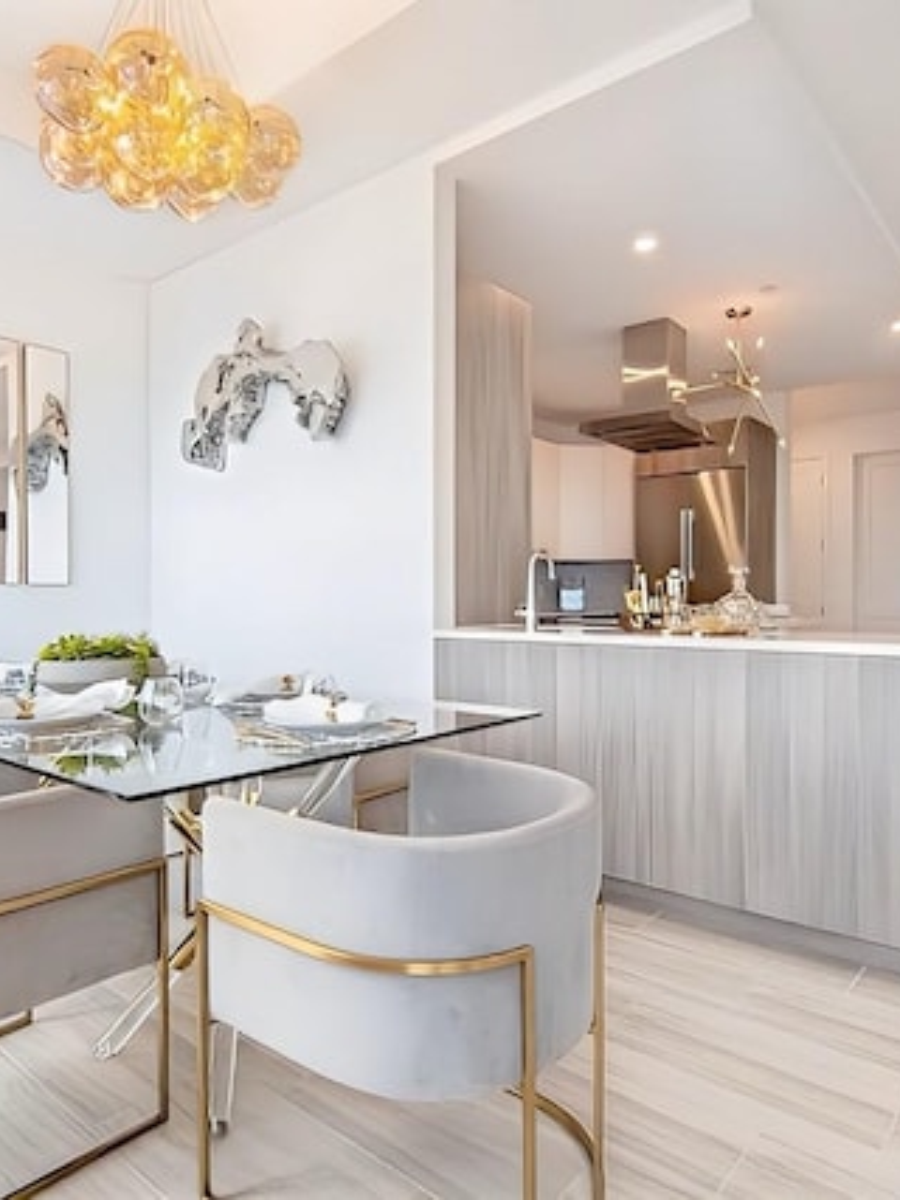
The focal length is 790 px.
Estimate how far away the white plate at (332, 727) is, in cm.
171.4
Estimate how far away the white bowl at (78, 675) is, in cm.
207.0
